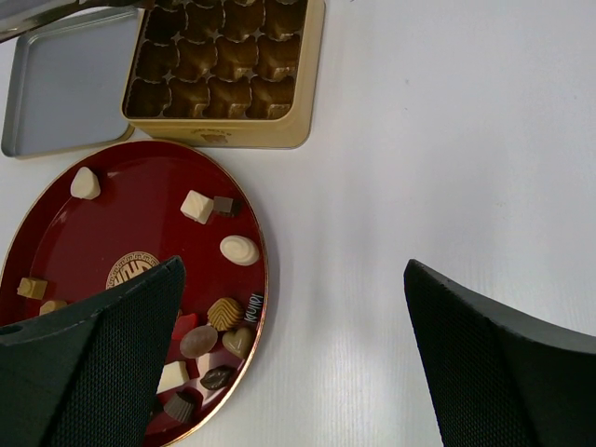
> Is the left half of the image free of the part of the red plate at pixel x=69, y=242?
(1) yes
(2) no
(2) no
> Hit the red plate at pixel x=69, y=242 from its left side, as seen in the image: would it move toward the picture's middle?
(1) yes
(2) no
(1) yes
